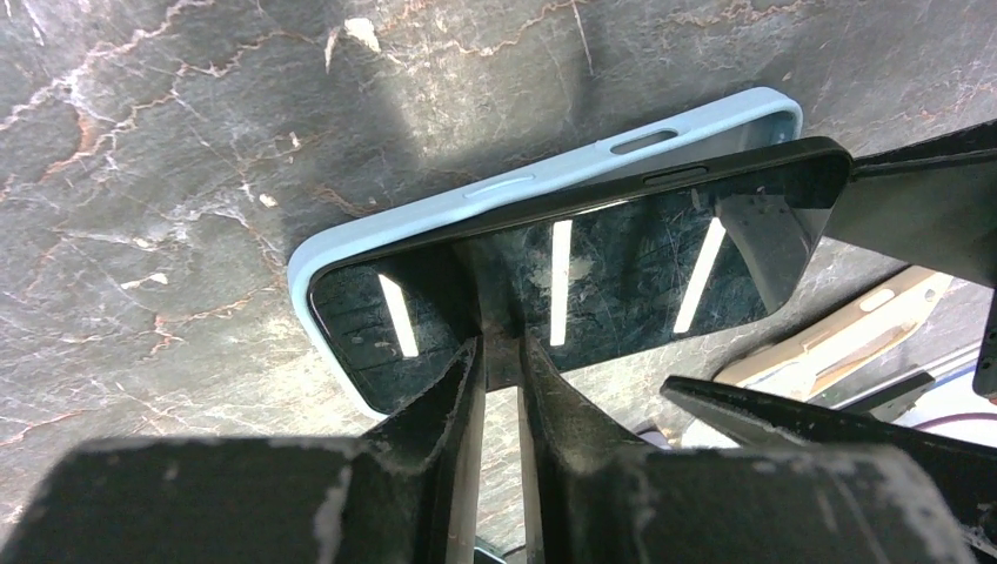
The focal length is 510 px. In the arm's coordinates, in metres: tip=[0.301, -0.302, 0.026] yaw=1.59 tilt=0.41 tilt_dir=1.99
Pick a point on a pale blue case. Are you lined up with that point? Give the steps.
Pale blue case: pixel (753, 120)
Where the gripper would land: (497, 342)
Error right in the image ≈ 0.078 m
Error up in the image ≈ 0.054 m
Image right, in the arm's axes = (cos(yaw), sin(yaw)) = (cos(1.59), sin(1.59)) = (-0.019, 1.000)
Image up, in the arm's axes = (-sin(yaw), cos(yaw)) = (-1.000, -0.019)
Move = error right * image right + error up * image up = 0.078 * (-0.019, 1.000) + 0.054 * (-1.000, -0.019) = (-0.055, 0.077) m
New position = tip + move = (0.301, -0.302) + (-0.055, 0.077) = (0.246, -0.225) m
Distance to move = sqrt((-0.055)^2 + 0.077^2) = 0.095 m
Lined up (within 0.02 m)? 0.095 >= 0.02, so no
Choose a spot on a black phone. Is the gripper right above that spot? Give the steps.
Black phone: pixel (614, 267)
Where the gripper would land: (497, 342)
Error right in the image ≈ 0.032 m
Error up in the image ≈ 0.023 m
Image right, in the arm's axes = (cos(yaw), sin(yaw)) = (cos(1.59), sin(1.59)) = (-0.019, 1.000)
Image up, in the arm's axes = (-sin(yaw), cos(yaw)) = (-1.000, -0.019)
Move = error right * image right + error up * image up = 0.032 * (-0.019, 1.000) + 0.023 * (-1.000, -0.019) = (-0.024, 0.032) m
New position = tip + move = (0.301, -0.302) + (-0.024, 0.032) = (0.277, -0.270) m
Distance to move = sqrt((-0.024)^2 + 0.032^2) = 0.040 m
Lined up (within 0.02 m)? 0.040 >= 0.02, so no
